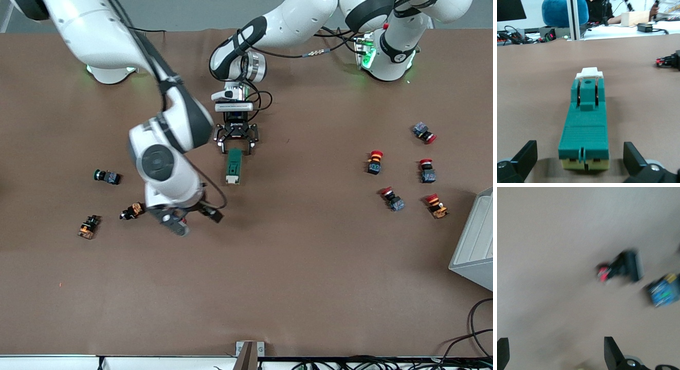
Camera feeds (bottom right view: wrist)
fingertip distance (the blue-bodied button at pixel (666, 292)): 0.19 m
